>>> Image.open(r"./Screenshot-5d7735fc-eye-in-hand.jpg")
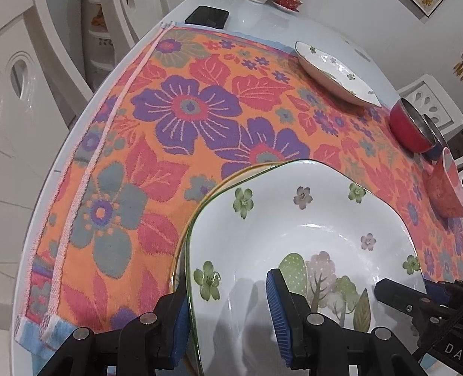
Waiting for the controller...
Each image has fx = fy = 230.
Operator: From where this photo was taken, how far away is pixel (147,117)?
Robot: Approximately 7.8 inches.
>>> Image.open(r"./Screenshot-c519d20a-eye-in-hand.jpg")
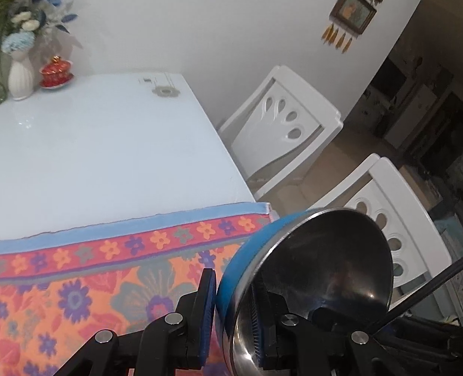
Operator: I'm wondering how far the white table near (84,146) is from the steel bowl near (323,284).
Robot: Approximately 18.7 inches.
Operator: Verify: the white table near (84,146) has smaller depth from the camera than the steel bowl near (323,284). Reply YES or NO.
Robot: NO.
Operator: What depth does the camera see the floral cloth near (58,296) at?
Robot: Approximately 8.1 inches.
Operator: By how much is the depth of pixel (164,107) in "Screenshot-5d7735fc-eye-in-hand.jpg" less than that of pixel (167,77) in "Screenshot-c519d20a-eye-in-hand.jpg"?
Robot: 20.2 inches.
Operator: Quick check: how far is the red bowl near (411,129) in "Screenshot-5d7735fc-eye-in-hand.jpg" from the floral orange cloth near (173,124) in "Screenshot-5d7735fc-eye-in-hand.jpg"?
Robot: Approximately 16.0 inches.
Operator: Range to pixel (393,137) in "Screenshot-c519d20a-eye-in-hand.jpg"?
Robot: Approximately 157.0 inches.
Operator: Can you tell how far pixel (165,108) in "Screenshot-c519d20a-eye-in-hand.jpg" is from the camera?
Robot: Approximately 22.9 inches.
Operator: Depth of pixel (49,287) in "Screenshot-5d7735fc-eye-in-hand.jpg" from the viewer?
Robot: Approximately 4.1 inches.
